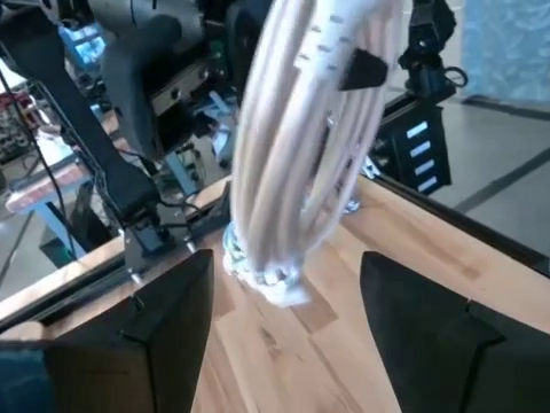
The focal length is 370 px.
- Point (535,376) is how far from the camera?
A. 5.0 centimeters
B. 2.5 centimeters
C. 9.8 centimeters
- A
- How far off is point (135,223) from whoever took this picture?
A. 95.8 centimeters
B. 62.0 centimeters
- B
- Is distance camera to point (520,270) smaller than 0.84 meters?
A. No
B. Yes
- B
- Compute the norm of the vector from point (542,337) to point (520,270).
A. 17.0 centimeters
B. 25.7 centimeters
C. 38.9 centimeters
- C
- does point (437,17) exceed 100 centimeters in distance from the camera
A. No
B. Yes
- A
